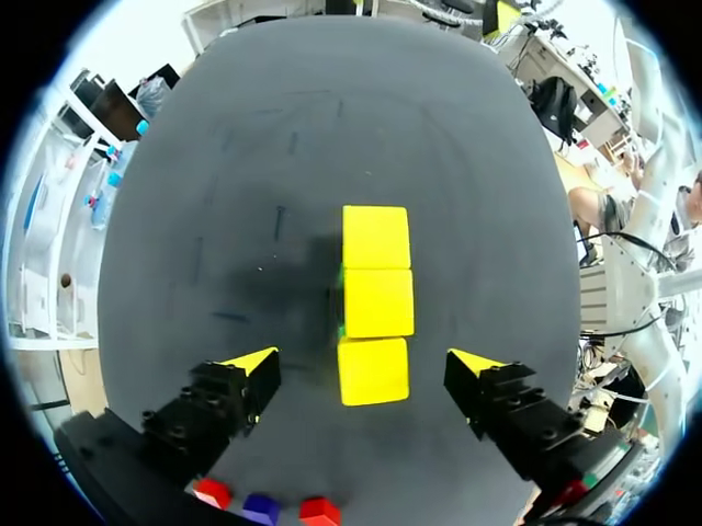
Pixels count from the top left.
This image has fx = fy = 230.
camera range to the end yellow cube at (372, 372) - 0.095 m.
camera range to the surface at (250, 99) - 0.219 m.
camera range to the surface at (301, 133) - 0.212 m.
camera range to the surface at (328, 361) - 0.178 m.
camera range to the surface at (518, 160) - 0.234 m.
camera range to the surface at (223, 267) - 0.183 m.
